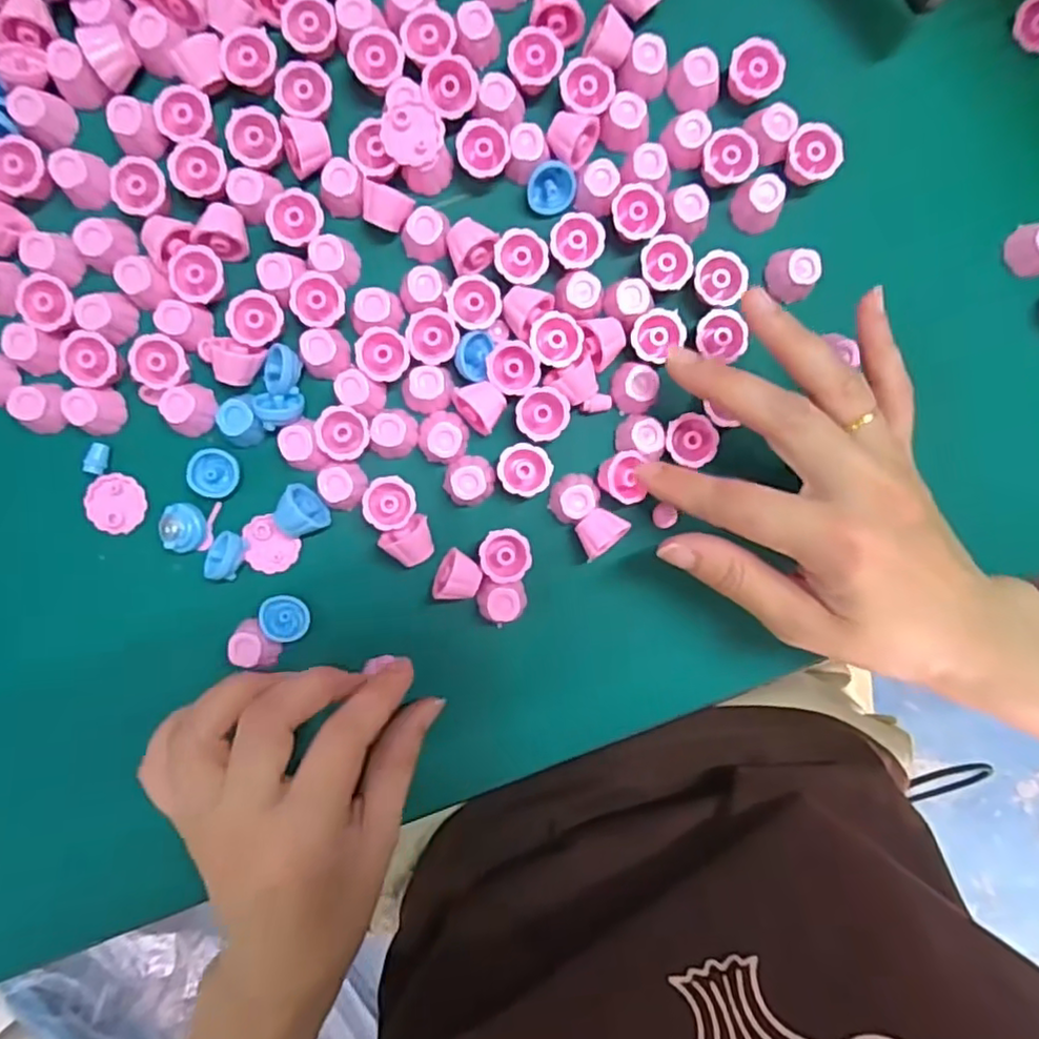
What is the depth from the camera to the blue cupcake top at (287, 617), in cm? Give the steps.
Opposite edges: (257, 620), (311, 620)
Real span parallel to the image plane ≈ 2.2 cm
Apparent span = 311 - 257 = 54 px
Focal length ≈ 670 px
Distance from the camera = focal length × real span / apparent span = 670 × 2.2 / 54 = 27.3 cm
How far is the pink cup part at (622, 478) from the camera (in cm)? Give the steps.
Opposite edges: (624, 451), (624, 505)
Real span parallel to the image plane ≈ 2.1 cm
Apparent span = 505 - 451 = 54 px
Distance from the camera = focal length × real span / apparent span = 670 × 2.1 / 54 = 26.1 cm
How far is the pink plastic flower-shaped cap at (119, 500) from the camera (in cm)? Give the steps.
Opposite edges: (83, 504), (148, 504)
Real span parallel to the image plane ≈ 2.6 cm
Apparent span = 148 - 83 = 65 px
Distance from the camera = focal length × real span / apparent span = 670 × 2.6 / 65 = 26.8 cm
